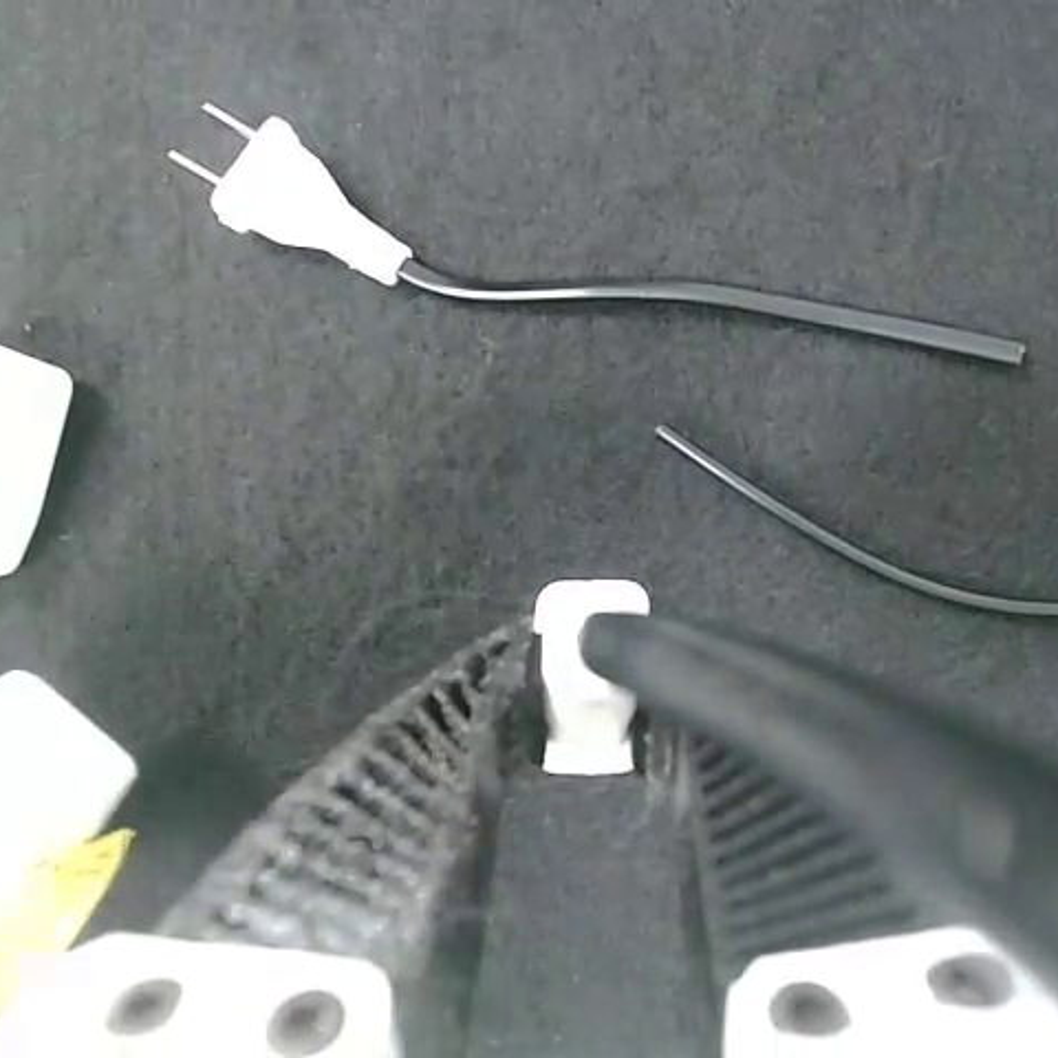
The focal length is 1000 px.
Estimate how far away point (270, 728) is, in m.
0.21
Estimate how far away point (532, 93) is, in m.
0.21
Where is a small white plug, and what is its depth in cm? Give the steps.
Location: (281, 197)
Endpoints: (258, 234), (324, 169)
Apparent span = √((324 - 258)² + (234 - 169)²) = 93 px
Physical span ≈ 2.0 cm
Depth = focal length × physical span / apparent span = 1000 × 2.0 / 93 = 21.5 cm
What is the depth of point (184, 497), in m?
0.22
